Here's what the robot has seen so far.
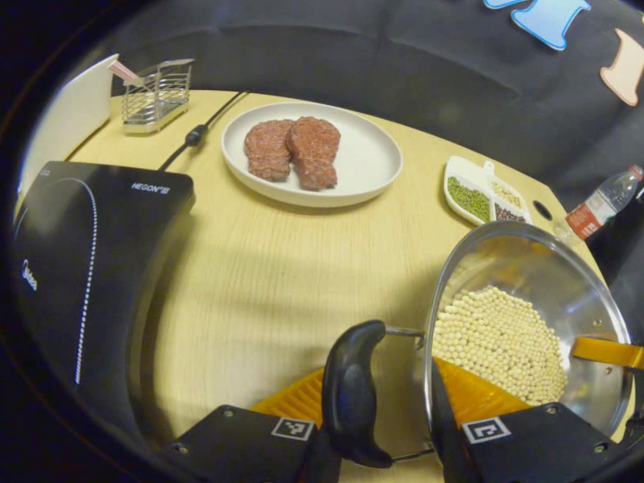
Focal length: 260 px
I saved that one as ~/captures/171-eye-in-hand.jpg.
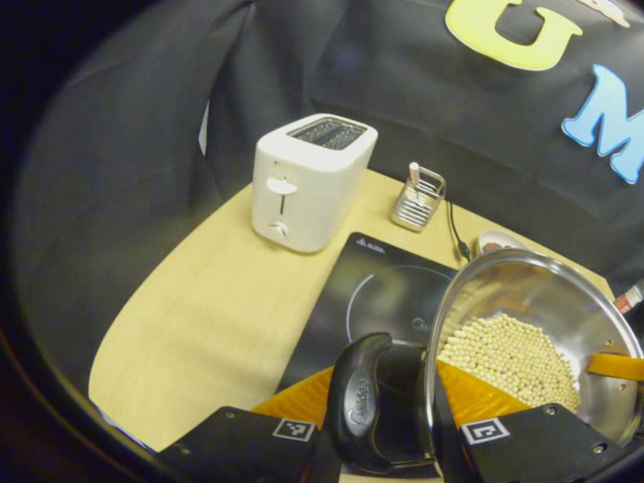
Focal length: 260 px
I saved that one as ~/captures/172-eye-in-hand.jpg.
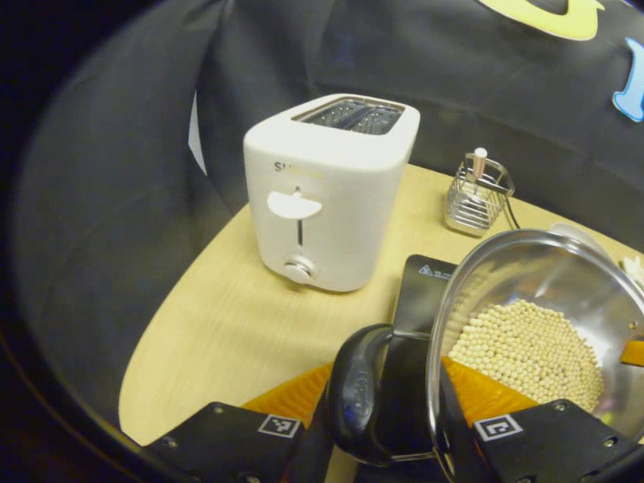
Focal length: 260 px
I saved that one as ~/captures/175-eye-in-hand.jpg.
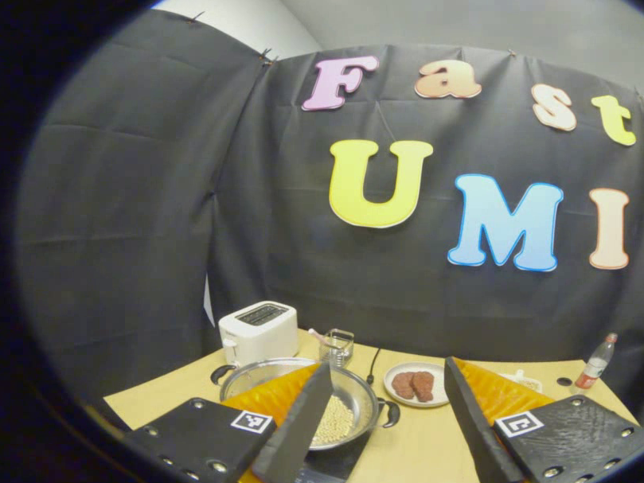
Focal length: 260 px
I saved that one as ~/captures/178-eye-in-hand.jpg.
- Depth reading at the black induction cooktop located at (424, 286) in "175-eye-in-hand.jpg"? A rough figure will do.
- 221 mm.
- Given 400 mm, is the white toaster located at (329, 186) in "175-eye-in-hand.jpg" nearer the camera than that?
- Yes.
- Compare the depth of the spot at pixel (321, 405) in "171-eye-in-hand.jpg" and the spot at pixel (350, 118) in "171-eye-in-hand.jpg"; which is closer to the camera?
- The spot at pixel (321, 405) in "171-eye-in-hand.jpg".
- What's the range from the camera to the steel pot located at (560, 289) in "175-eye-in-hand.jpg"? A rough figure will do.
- 172 mm.
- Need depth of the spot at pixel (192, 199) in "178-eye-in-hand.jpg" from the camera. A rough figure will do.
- 985 mm.
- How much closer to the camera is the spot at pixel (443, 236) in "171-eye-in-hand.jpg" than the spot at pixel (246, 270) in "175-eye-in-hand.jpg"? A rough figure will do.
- 39 mm.
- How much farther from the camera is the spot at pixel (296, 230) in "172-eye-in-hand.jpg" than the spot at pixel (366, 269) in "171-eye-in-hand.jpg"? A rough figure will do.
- 152 mm.
